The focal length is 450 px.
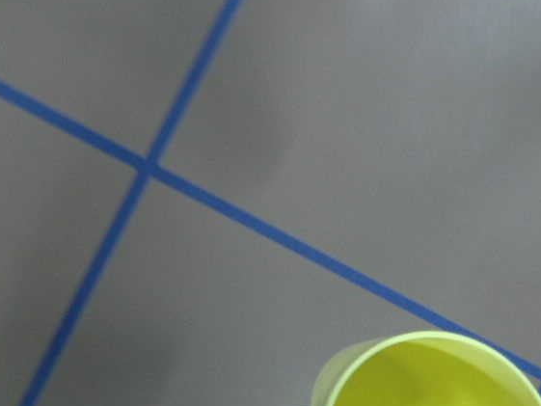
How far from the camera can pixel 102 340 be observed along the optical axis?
13.41 inches

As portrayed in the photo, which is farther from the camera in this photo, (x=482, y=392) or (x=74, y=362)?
(x=74, y=362)

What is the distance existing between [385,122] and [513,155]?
121mm

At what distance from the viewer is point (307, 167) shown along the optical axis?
353mm

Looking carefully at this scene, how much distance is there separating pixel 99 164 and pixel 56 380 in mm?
163

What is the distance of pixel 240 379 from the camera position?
0.359 m

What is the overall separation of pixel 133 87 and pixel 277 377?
250 millimetres

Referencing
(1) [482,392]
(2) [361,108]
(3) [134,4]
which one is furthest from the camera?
(2) [361,108]

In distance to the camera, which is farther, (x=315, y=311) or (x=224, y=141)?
(x=315, y=311)

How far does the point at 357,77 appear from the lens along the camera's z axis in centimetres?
35.3

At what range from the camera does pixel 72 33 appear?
0.318 m

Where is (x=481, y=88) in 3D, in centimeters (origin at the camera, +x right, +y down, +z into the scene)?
(17.7, -9.6, 37.0)

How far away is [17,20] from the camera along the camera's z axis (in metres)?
0.312

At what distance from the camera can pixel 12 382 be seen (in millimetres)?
333

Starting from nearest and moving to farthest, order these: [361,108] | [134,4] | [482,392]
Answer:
[482,392], [134,4], [361,108]

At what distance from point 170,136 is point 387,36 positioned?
18.8cm

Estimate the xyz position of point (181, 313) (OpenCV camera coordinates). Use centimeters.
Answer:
(-6.8, 8.5, 34.8)

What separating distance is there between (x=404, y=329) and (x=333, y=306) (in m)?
0.067

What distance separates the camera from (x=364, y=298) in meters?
0.370

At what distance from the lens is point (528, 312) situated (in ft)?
1.295

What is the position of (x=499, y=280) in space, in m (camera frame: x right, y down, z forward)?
(0.201, 0.068, 0.388)

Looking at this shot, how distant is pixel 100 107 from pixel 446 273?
306mm

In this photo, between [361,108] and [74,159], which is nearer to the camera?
[74,159]
